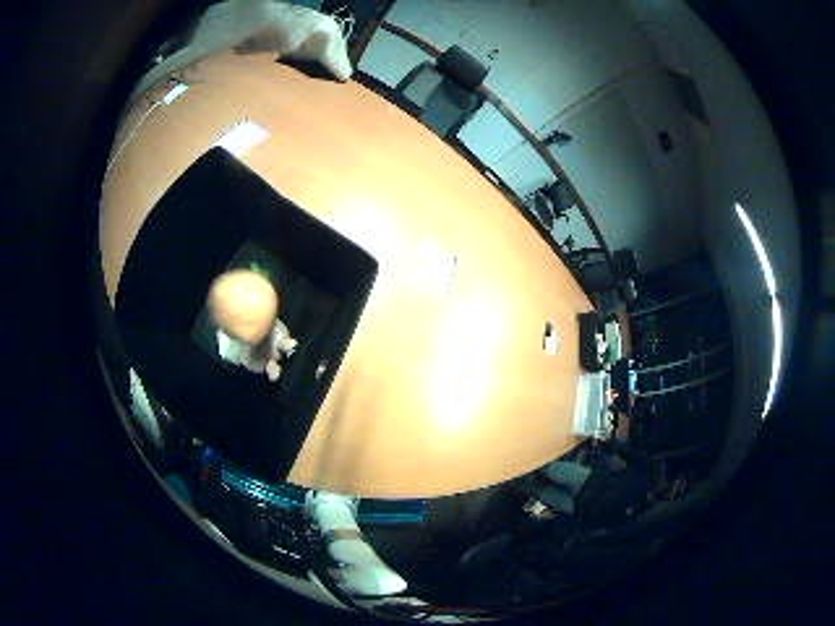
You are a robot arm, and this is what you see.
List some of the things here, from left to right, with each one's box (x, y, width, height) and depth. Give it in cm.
- black office chair: [530, 180, 47, 50], 245.6 cm
- small white card: [543, 323, 18, 32], 92.3 cm

